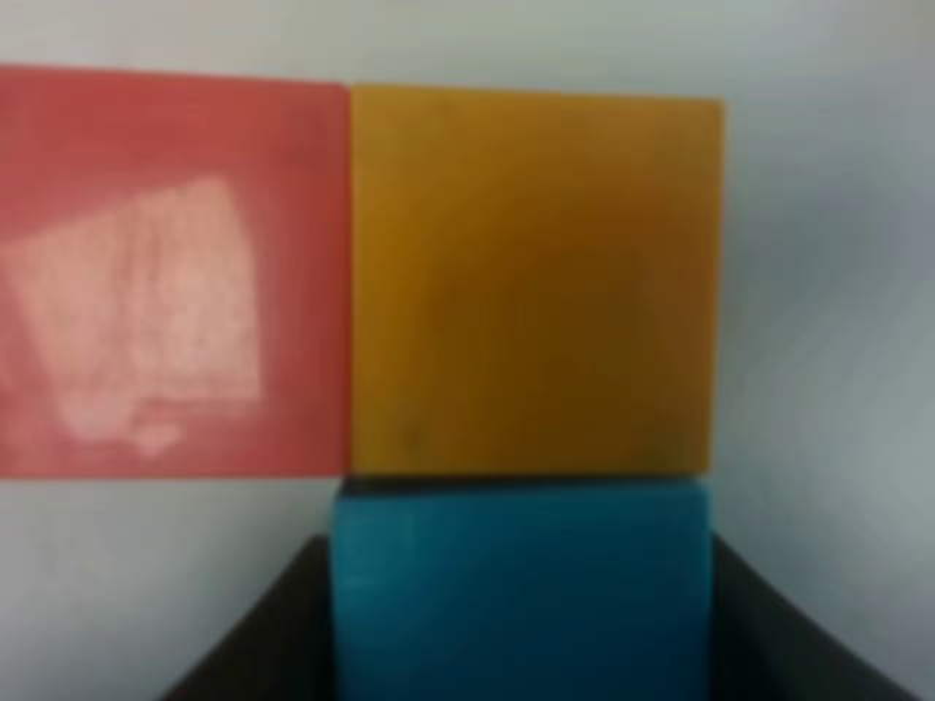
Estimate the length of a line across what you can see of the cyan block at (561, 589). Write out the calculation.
Real size ≈ 4.4 cm
Endpoints: (332, 589), (710, 589)
Apparent size = 710 - 332 = 378 px
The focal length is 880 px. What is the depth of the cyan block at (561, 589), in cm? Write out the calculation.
Distance = focal length · real size / apparent size = 880 · 4.4 / 378 = 10.2 cm
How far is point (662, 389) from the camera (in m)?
0.100
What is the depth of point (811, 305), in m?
0.141
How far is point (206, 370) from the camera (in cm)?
9.7
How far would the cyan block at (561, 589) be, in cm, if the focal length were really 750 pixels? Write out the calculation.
Distance = focal length · real size / apparent size = 750 · 4.4 / 378 = 8.7 cm
